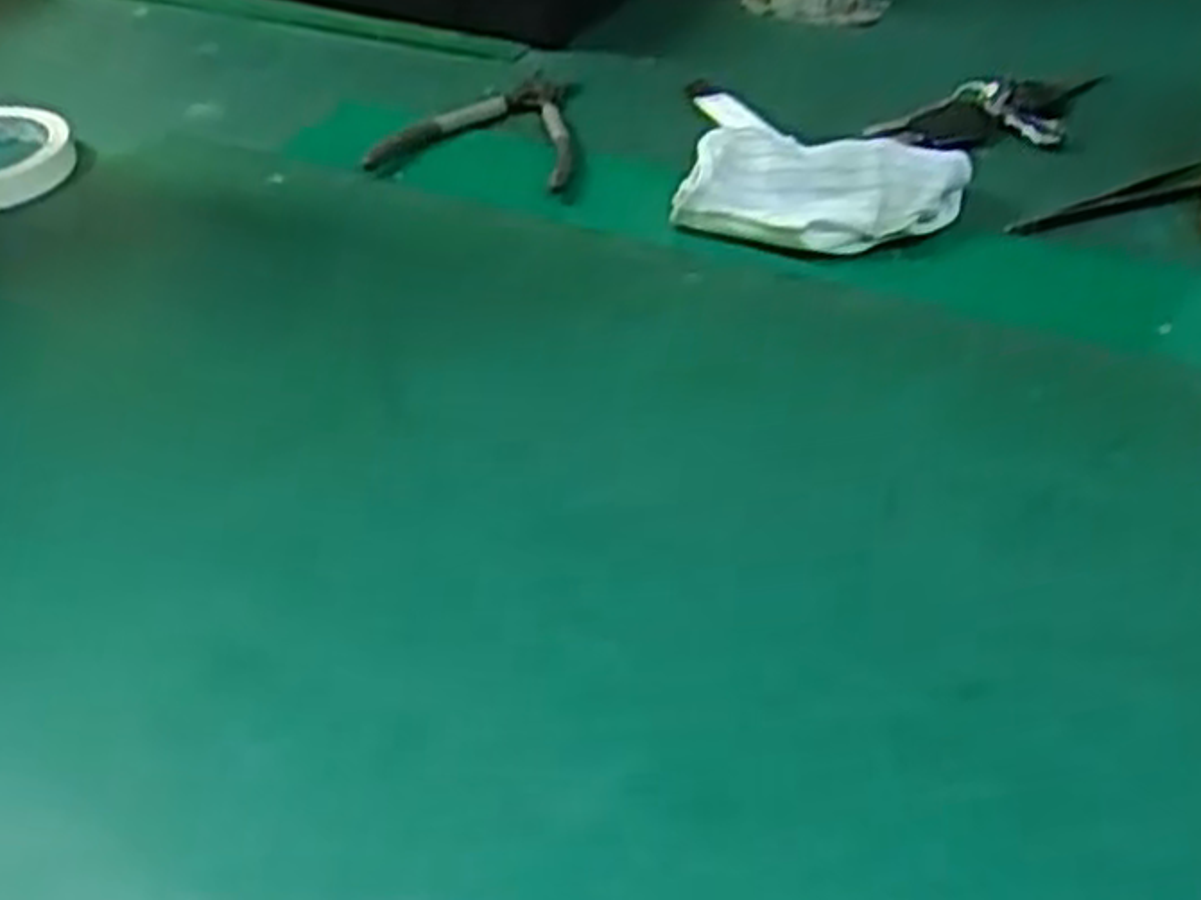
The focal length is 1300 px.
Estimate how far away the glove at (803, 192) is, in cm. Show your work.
Edge pixels: (679, 184), (962, 210)
Physical span across the view ≈ 13.3 cm
Span in the image = sqrt((962 - 679)^2 + (210 - 184)^2) = 284 px
Distance = focal length * physical span / span in the image = 1300 * 13.3 / 284 = 60.9 cm
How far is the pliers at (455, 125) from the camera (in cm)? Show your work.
Edge pixels: (367, 152), (574, 176)
Physical span across the view ≈ 11.2 cm
Span in the image = sqrt((574 - 367)^2 + (176 - 152)^2) = 208 px
Distance = focal length * physical span / span in the image = 1300 * 11.2 / 208 = 70.0 cm
